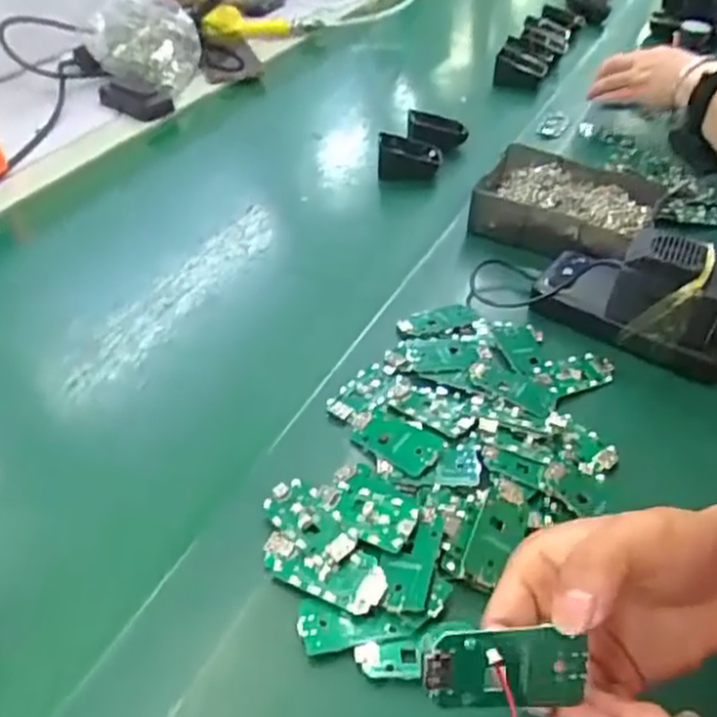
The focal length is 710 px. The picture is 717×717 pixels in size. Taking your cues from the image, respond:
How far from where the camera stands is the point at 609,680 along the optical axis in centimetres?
30.7

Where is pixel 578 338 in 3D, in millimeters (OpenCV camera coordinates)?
(174, -16, 561)

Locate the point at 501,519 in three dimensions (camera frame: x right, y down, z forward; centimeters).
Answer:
(8.4, 9.5, 41.6)

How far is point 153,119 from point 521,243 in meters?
0.50

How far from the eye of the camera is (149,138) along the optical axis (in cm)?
89.5

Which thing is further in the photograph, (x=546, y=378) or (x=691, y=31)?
(x=691, y=31)

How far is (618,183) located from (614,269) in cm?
20.3

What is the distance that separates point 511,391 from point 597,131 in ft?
1.62

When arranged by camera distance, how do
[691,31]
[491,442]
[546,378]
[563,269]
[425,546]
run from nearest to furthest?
[425,546], [491,442], [546,378], [563,269], [691,31]

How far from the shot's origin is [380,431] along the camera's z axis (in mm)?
470

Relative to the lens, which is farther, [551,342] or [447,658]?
[551,342]

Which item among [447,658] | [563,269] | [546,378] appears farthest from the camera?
[563,269]

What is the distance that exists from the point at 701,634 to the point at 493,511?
0.13 m

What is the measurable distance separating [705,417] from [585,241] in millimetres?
194

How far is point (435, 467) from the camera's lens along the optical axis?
1.471 feet

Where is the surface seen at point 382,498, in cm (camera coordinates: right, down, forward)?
(1.4, 8.3, 42.0)

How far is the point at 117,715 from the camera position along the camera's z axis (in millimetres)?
335

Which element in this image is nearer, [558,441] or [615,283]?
[558,441]

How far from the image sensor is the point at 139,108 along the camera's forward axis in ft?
2.88

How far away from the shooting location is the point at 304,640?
368 millimetres

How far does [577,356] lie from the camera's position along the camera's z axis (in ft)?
1.79

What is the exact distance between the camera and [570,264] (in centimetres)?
60.5

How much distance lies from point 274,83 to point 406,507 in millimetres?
823
